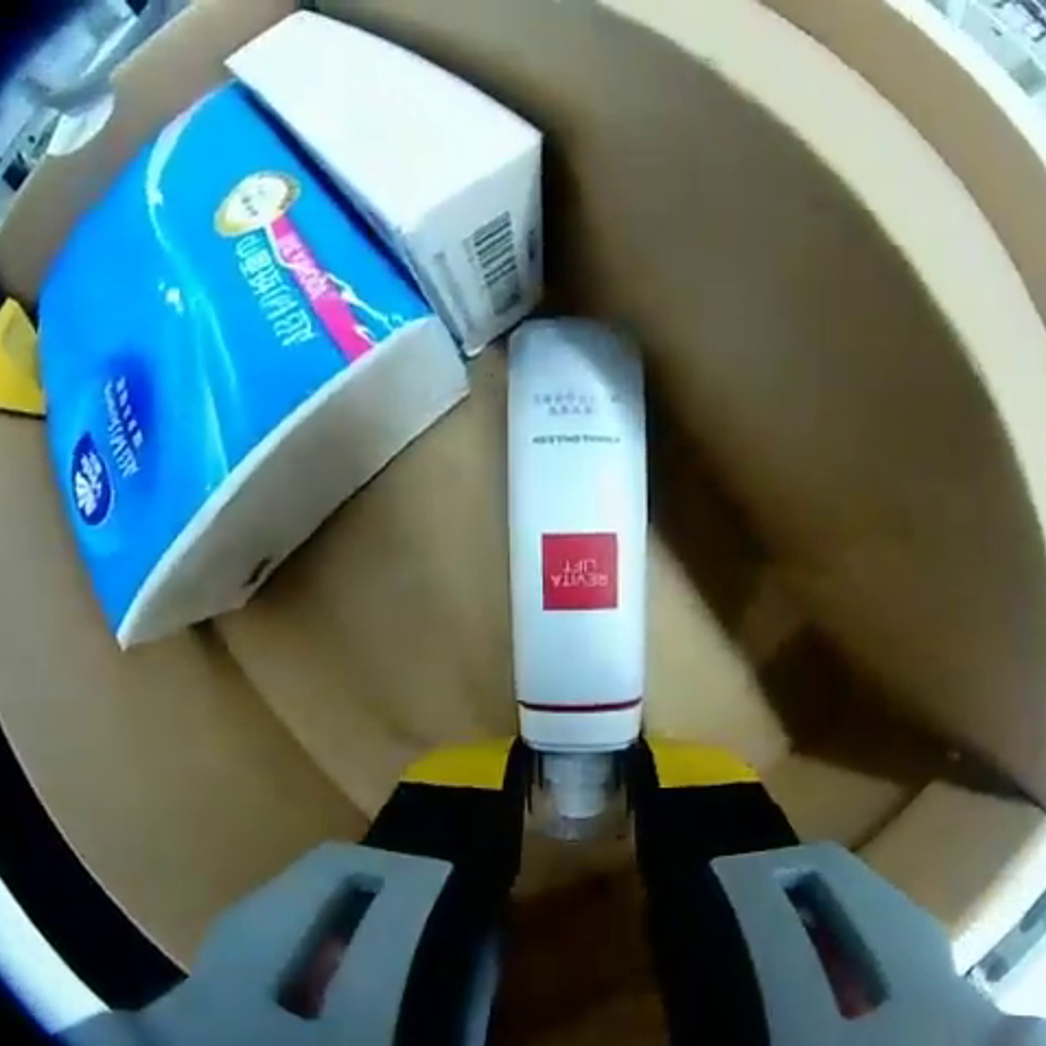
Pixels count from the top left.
- Which of the blue EDI wipes pack at x=241, y=355 or the white bottle at x=576, y=414 is the shorter distance from the camera?
- the blue EDI wipes pack
- Hey, how wide's the white bottle at x=576, y=414? (Unit: cm)
- 2.8 cm
